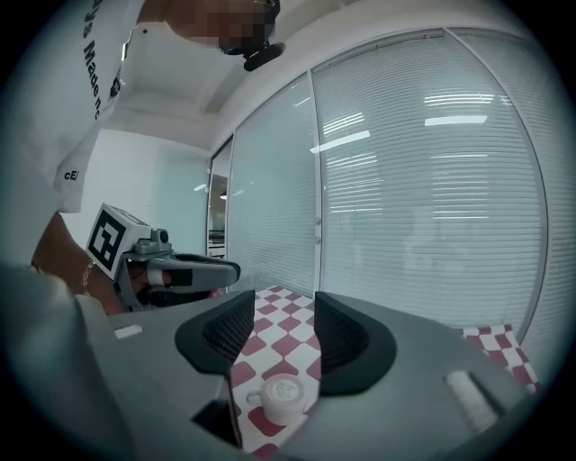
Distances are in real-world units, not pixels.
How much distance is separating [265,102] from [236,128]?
0.56 metres

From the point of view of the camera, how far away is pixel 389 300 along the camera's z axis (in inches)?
17.37

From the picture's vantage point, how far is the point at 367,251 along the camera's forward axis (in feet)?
1.73

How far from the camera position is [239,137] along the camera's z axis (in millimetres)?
1348

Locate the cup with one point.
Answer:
(281, 396)

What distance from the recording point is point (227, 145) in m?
1.70

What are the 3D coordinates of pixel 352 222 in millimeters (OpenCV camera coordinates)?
(296, -22, 577)

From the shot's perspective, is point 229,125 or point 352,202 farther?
point 229,125

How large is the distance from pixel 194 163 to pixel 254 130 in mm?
1403

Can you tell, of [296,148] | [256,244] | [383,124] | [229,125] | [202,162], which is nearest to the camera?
[383,124]

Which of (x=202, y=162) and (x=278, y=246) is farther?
(x=202, y=162)

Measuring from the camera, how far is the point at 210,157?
2038 millimetres

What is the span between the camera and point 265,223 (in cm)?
96.6

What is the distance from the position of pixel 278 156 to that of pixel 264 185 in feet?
0.77

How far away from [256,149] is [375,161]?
98.0 centimetres

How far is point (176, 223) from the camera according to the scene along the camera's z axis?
1.75 m

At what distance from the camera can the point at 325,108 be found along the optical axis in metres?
0.66

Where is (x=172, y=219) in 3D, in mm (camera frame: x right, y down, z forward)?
(-1712, -128, 1699)
